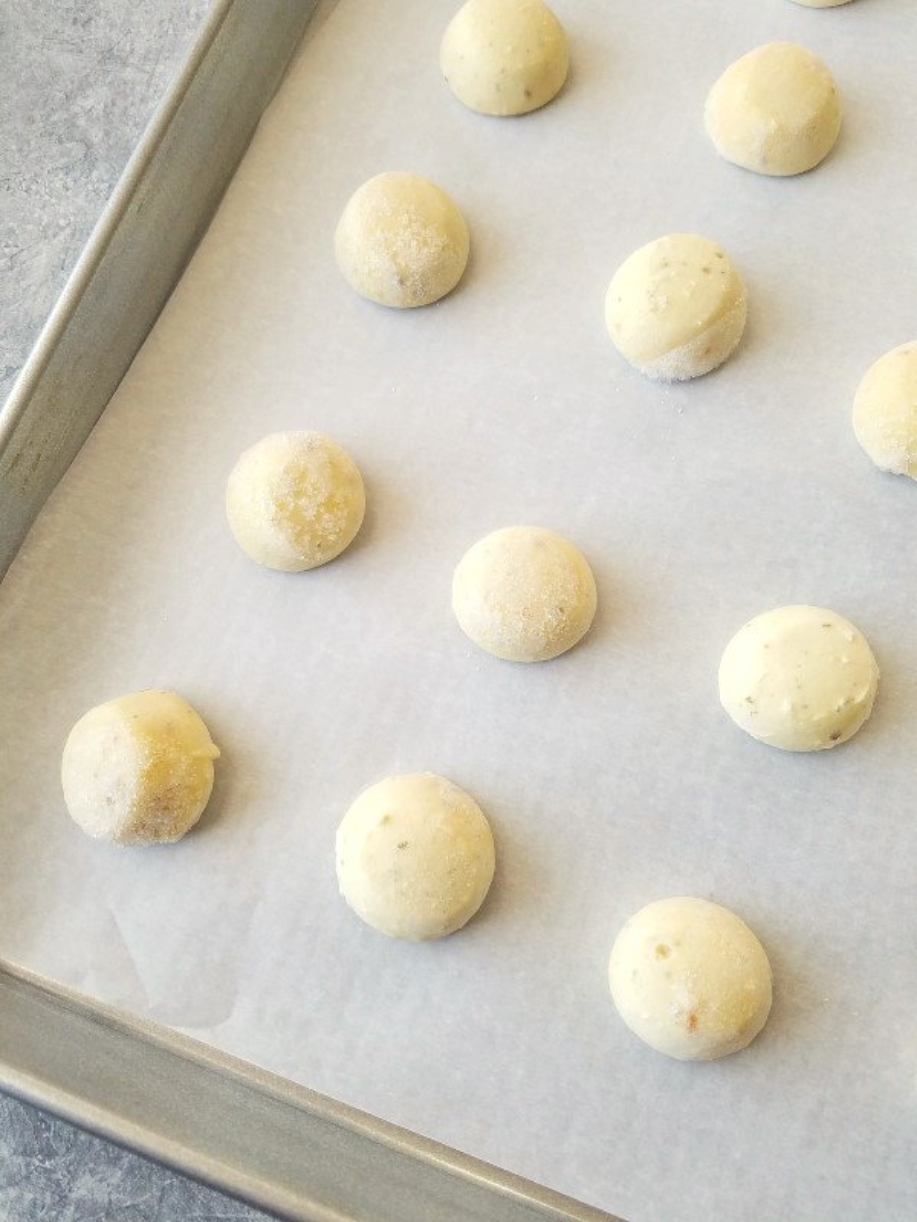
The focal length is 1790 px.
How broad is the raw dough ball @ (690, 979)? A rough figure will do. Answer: Roughly 44mm
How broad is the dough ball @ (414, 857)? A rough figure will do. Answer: Roughly 40mm
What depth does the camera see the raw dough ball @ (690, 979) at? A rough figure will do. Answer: Roughly 455mm
